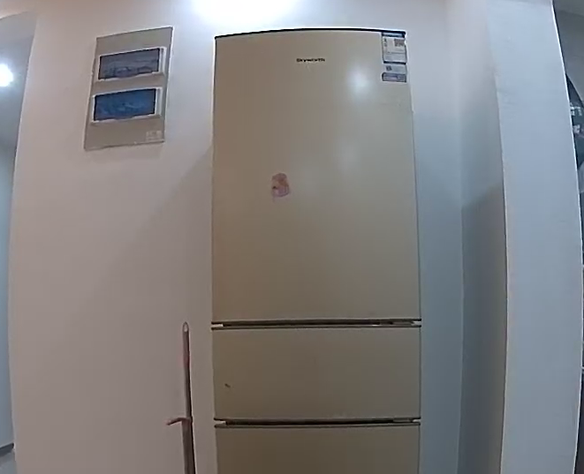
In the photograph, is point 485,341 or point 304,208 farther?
point 485,341

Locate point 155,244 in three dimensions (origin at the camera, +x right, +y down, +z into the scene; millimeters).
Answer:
(-483, 16, 1897)

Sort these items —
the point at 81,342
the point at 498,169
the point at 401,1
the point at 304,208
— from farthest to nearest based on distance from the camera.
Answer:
the point at 401,1 > the point at 81,342 > the point at 498,169 > the point at 304,208

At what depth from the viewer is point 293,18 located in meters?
2.043

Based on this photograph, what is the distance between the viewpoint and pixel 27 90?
6.775 ft

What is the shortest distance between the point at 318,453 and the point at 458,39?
153.9 centimetres

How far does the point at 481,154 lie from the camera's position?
165.2 centimetres

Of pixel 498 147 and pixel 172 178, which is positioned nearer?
pixel 498 147

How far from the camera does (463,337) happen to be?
177.3cm

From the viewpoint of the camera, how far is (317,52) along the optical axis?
1454mm

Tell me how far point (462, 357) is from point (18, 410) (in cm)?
166.9

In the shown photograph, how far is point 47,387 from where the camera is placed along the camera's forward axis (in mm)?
1834

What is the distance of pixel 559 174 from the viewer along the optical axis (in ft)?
4.722

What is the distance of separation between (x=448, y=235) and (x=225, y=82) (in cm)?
93.3

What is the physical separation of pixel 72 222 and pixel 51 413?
71.9cm

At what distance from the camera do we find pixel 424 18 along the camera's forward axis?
2.026m

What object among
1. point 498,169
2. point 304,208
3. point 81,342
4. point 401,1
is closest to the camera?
point 304,208

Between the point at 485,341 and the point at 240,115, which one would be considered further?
the point at 485,341

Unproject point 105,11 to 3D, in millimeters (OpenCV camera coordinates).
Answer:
(-775, -1011, 2106)

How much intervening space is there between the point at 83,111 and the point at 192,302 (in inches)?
35.62

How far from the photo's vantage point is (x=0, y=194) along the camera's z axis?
12.084 ft

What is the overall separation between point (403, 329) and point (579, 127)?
35.39 inches

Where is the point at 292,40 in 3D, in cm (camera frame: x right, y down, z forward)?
(0.0, -56.2, 146.3)
